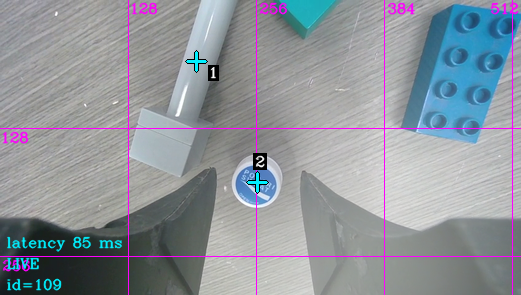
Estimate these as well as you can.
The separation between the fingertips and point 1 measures 7.0 centimeters.
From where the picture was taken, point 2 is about 15.7 centimeters away.
